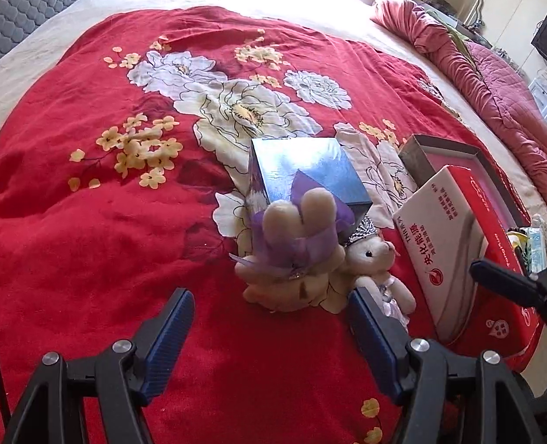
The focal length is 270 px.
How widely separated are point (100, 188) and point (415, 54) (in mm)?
1042

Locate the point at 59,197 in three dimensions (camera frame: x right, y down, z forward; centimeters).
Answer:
(-19.2, -2.2, 18.4)

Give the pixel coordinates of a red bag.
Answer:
(502, 327)

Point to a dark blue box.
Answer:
(309, 170)

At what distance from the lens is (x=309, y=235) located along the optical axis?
0.457 feet

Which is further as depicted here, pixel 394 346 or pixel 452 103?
pixel 452 103

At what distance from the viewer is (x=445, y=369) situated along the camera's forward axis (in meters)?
0.06

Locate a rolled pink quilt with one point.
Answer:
(507, 100)

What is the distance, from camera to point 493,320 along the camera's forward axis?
148 mm

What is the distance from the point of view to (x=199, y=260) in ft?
0.62

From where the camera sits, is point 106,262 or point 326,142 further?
point 326,142

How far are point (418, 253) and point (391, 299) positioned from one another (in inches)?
2.41

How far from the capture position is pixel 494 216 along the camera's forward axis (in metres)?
0.19

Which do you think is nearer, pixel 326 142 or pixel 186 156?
pixel 326 142

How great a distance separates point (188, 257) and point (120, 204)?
75 millimetres

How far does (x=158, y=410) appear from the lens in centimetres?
13.0

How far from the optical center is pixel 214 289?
185 millimetres

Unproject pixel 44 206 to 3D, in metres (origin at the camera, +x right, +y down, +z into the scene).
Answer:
(-0.205, -0.014, 0.174)

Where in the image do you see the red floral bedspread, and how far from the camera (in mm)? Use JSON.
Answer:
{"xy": [79, 244], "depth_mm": 161}

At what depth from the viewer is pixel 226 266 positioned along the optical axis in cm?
19.6

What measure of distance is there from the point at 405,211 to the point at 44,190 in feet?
1.12

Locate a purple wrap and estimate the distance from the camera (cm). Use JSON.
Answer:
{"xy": [297, 248], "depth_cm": 13.9}
